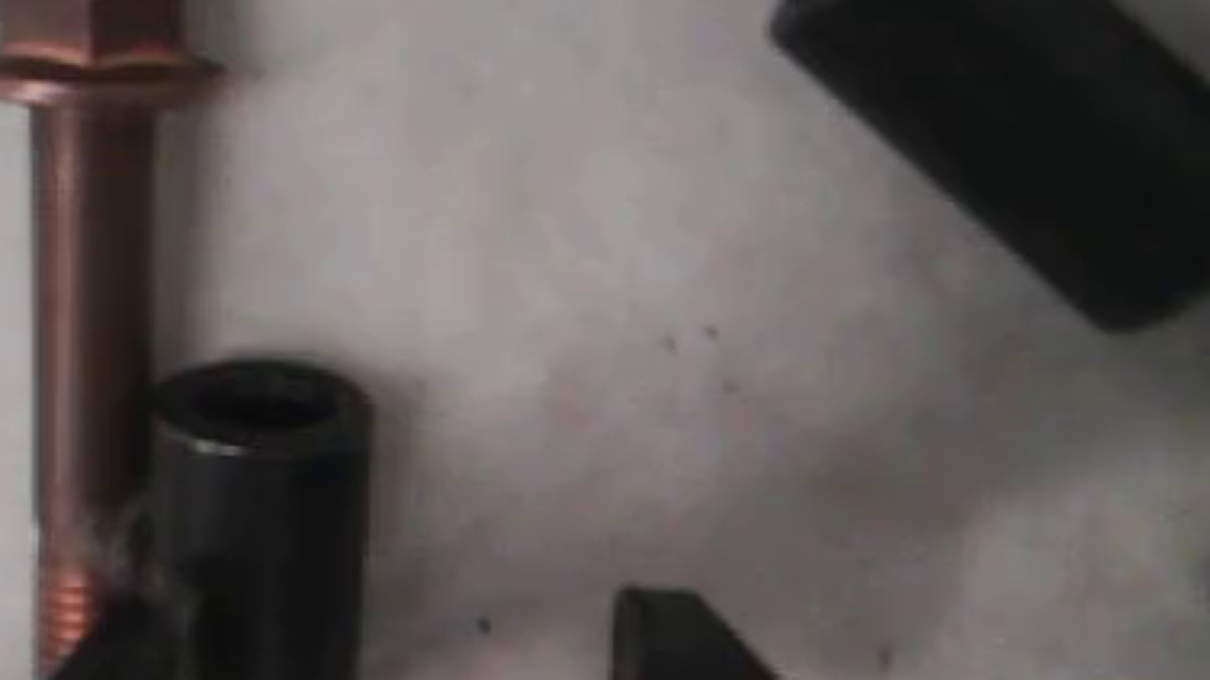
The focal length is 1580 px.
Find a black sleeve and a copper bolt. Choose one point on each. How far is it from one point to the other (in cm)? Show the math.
Black sleeve: at (264, 588), depth ≈ 12.1 cm
Copper bolt: at (97, 303), depth ≈ 12.5 cm
Offset in the image plane ≈ 2.6 cm
Depth offset = 12.5 - 12.1 = 0.4 cm
Total distance = √(offset in the image plane² + depth offset²) = √(2.6² + 0.4²) = 2.6 cm
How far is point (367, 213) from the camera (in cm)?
13.5
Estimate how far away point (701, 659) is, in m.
0.101
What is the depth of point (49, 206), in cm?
12.4
